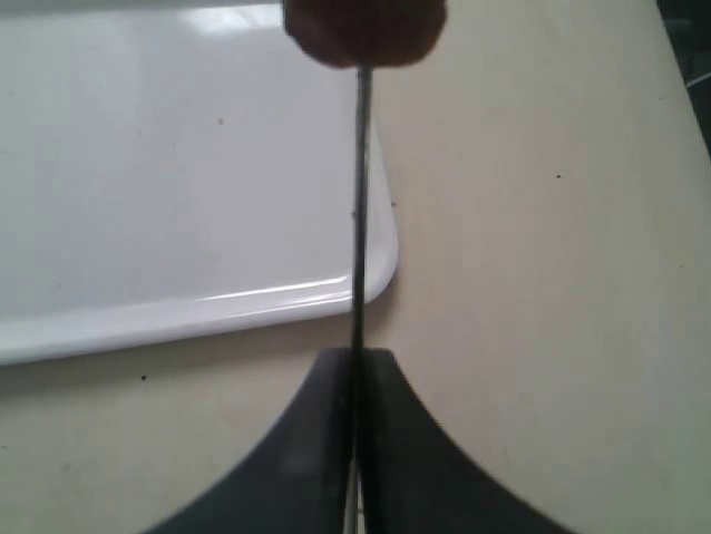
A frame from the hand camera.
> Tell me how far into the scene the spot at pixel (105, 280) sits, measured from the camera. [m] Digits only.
0.243
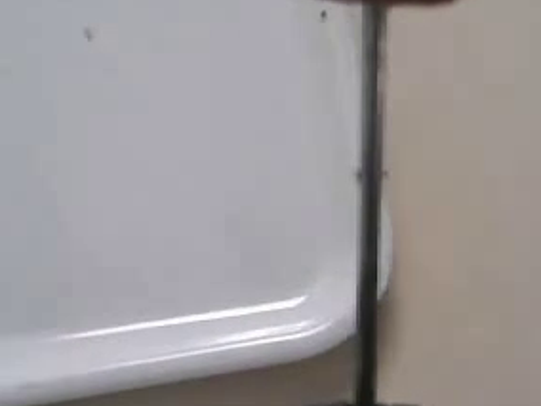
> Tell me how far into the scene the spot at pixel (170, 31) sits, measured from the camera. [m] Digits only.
0.282
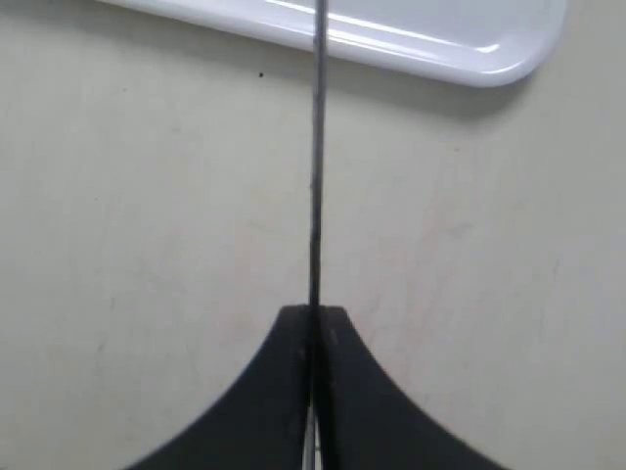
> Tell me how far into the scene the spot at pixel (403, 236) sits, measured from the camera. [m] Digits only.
0.217
